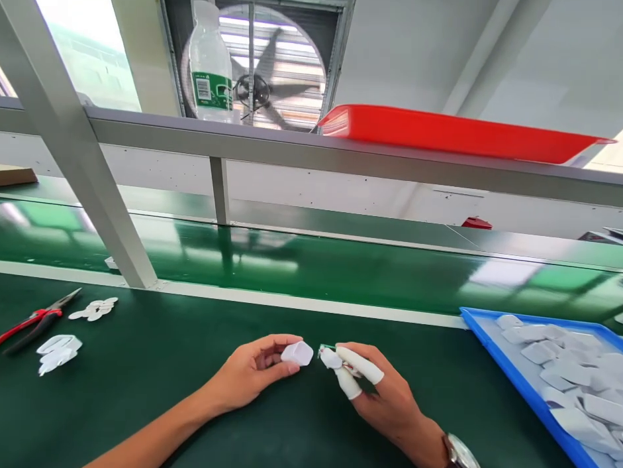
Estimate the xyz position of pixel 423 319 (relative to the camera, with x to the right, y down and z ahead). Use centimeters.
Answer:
(25.6, 26.0, 48.3)

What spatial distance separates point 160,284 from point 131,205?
59.8cm

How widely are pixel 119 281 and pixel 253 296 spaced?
1.104 ft

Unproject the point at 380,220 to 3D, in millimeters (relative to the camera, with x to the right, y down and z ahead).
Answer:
(392, -99, 1196)

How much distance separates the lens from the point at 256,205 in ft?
4.941

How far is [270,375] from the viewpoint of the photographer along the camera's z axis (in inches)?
10.90

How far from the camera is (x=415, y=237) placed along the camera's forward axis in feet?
4.175

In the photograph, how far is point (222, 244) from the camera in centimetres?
92.8

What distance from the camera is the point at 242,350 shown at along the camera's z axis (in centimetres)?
29.7

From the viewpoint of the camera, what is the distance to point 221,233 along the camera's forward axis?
89.7 centimetres

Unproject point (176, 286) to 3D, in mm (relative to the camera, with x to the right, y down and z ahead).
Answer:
(-328, 169, 498)

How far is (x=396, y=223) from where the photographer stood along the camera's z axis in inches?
48.19

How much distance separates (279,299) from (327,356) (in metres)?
0.218

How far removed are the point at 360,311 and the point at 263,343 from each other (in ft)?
0.756

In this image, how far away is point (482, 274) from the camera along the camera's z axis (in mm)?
3137

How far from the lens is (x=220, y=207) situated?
80.4 centimetres
